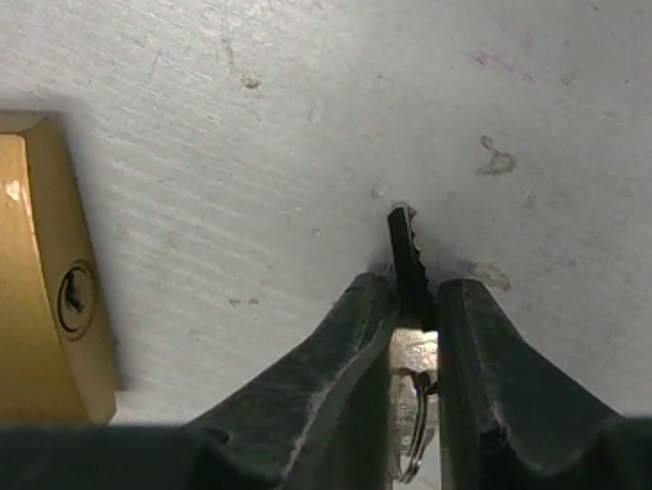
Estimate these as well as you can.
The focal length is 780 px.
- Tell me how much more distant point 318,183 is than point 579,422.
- 6.6cm
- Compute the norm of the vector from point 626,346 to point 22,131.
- 11.7cm
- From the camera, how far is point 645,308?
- 14.4cm
